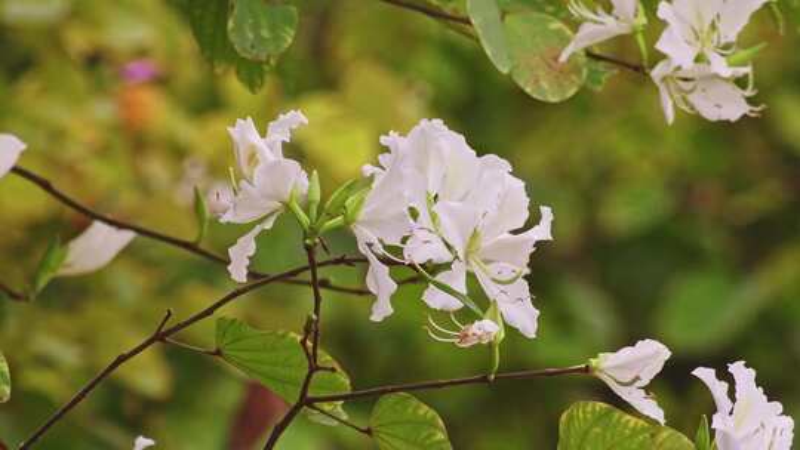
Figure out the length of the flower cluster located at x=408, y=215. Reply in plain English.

Maybe 5.4 inches.

